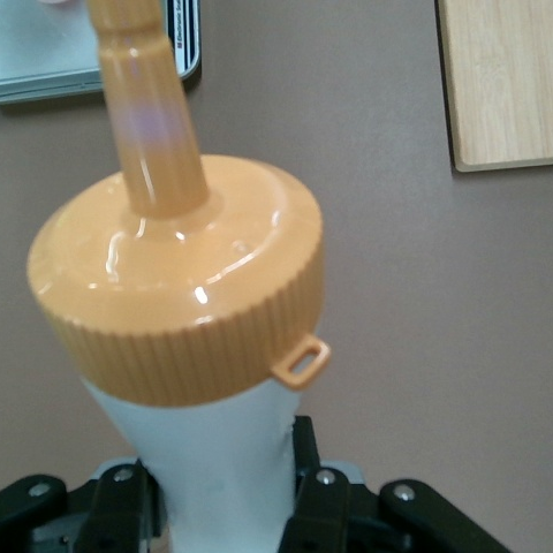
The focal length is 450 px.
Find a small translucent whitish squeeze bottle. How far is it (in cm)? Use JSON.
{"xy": [176, 281], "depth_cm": 6.8}
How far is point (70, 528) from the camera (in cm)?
10.4
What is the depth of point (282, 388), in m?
0.08
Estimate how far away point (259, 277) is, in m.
0.07
